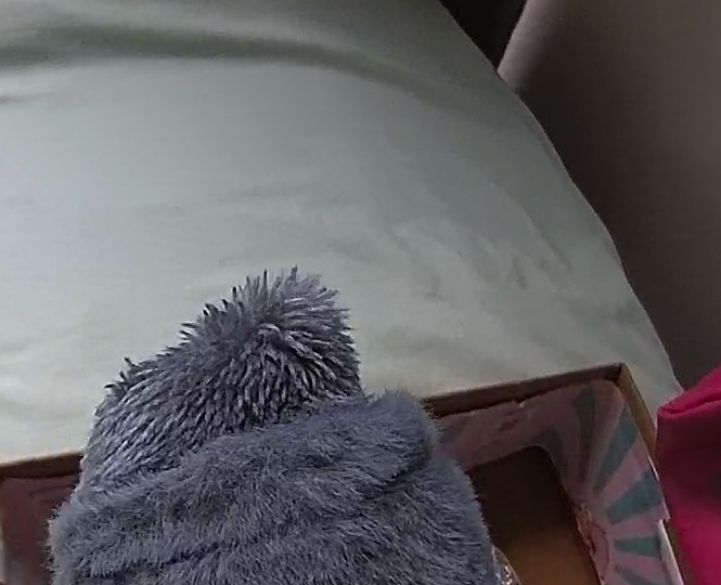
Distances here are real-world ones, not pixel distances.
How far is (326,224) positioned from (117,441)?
15.54 inches

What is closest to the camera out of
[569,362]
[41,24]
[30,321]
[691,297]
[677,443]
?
[677,443]

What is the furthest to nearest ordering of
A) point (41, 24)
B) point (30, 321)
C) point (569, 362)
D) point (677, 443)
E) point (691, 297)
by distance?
point (691, 297) → point (41, 24) → point (569, 362) → point (30, 321) → point (677, 443)

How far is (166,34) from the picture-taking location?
531mm

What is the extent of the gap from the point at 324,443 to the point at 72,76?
52.0cm

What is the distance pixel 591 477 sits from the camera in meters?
0.352

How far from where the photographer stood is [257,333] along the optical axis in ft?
0.267

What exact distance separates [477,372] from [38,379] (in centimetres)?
26.9

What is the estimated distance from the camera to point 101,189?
441 mm

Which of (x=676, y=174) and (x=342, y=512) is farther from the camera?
(x=676, y=174)

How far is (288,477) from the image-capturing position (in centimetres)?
7.3

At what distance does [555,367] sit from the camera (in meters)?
0.438

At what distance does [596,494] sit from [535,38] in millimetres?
660

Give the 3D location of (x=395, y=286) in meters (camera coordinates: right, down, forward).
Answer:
(0.023, -0.004, 0.449)

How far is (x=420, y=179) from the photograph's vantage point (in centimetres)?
51.8

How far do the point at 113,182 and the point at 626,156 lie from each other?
54.8 centimetres

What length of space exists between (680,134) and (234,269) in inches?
19.43

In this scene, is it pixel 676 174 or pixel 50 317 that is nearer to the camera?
pixel 50 317

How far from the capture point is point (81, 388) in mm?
355

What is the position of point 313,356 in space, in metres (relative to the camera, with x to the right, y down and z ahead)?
(-0.006, 0.008, 0.082)

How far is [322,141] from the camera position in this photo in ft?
1.691

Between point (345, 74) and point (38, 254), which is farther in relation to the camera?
point (345, 74)

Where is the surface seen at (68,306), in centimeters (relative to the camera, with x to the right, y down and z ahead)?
(-17.8, 0.4, 38.4)
